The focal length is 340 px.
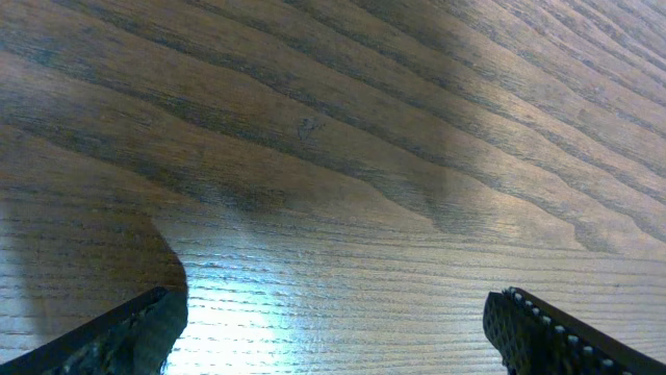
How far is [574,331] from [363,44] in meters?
0.090

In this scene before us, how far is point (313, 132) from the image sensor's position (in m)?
0.102

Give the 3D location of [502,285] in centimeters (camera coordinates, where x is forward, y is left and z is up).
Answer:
(14.5, -7.2, -4.2)

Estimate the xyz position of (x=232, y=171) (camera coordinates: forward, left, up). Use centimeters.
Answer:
(9.6, 2.9, 0.5)

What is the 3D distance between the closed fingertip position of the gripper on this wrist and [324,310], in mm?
23

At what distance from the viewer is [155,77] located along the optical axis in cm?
8.4

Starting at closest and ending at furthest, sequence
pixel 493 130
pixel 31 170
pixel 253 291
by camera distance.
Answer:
pixel 31 170 → pixel 253 291 → pixel 493 130

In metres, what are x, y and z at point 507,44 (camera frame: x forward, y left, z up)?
(0.120, -0.061, 0.051)

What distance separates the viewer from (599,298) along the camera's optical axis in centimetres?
17.4

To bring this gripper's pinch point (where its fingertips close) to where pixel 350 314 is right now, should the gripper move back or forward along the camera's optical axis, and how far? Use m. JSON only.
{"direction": "forward", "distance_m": 0.025}

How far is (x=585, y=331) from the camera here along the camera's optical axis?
0.071 m

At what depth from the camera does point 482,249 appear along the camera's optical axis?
0.448ft

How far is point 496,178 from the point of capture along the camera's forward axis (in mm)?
131

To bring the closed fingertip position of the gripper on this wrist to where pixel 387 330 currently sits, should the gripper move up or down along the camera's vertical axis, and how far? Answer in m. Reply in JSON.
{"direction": "down", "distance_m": 0.020}

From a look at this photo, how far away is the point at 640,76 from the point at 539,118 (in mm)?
61

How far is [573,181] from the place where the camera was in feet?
0.484

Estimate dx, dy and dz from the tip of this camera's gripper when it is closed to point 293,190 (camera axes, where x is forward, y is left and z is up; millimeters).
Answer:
(8, 12, 33)

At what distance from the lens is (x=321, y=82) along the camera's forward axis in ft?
0.326

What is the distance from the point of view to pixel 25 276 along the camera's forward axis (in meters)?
0.084

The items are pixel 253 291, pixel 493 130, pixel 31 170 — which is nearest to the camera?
pixel 31 170

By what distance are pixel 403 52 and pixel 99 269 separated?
0.108m

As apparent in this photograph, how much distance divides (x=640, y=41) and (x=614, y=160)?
5.2cm

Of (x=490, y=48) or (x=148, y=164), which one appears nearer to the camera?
(x=148, y=164)

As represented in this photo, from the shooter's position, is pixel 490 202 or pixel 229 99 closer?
pixel 229 99

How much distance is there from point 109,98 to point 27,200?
3.1 centimetres

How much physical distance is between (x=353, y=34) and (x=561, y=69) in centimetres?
8.9

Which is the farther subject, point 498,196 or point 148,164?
point 498,196
